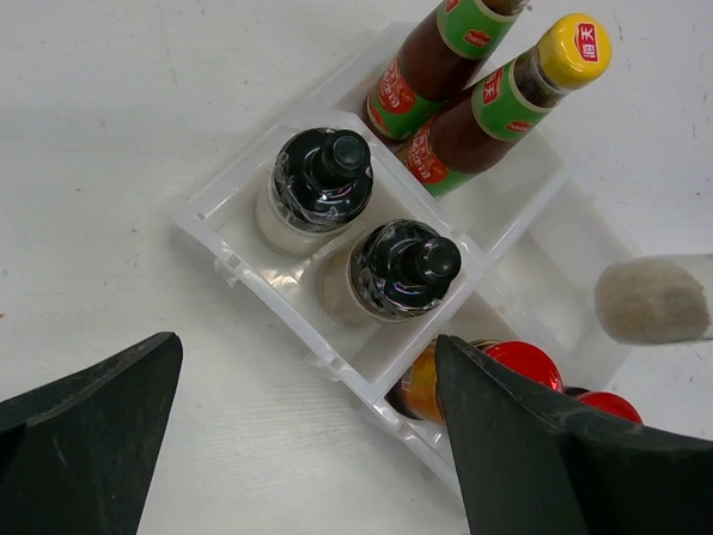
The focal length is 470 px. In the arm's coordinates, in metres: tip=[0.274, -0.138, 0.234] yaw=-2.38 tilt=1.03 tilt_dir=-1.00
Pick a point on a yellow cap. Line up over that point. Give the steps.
Yellow cap: pixel (574, 48)
Going straight down, the gripper lands at: (230, 346)
Offset right in the picture ≈ 0.131 m
Offset up in the picture ≈ 0.138 m
Picture right, in the arm's axes = (cos(yaw), sin(yaw)) = (cos(-2.38), sin(-2.38)) = (-0.724, -0.690)
Picture up, in the arm's axes = (-sin(yaw), cos(yaw)) = (0.690, -0.724)
Move = offset right × picture right + offset up × picture up = 0.131 × (-0.724, -0.690) + 0.138 × (0.690, -0.724) = (0.000, -0.190) m
Target = tip + move = (0.274, -0.138) + (0.000, -0.190) = (0.274, -0.328) m
Length of the move = √(0.000² + (-0.190)²) = 0.190 m
Lined up already (within 0.02 m)? 0.190 ≥ 0.02, so no
